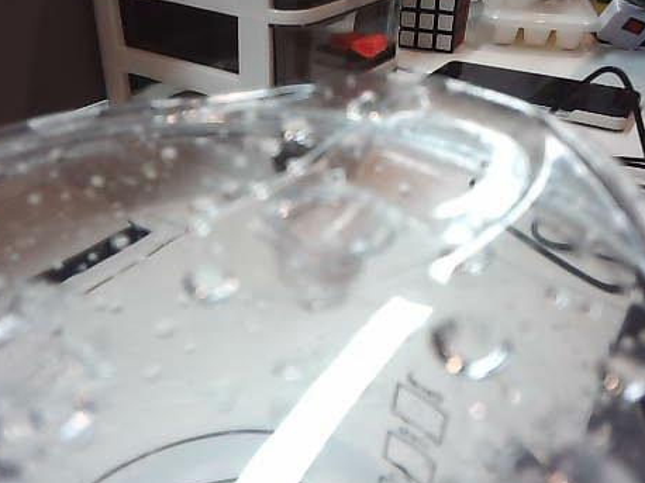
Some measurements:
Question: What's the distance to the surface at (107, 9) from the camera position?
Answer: Measured from the camera, the surface at (107, 9) is 399 millimeters away.

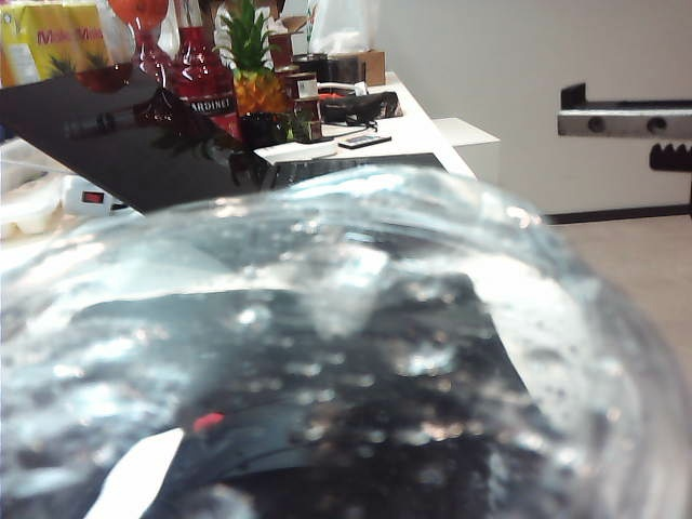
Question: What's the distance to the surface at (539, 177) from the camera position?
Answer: Measured from the camera, the surface at (539, 177) is 1902 millimeters away.

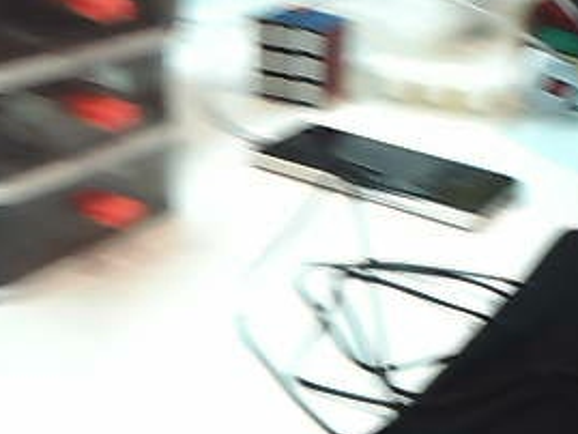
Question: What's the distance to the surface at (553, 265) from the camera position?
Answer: Measured from the camera, the surface at (553, 265) is 510 millimeters away.

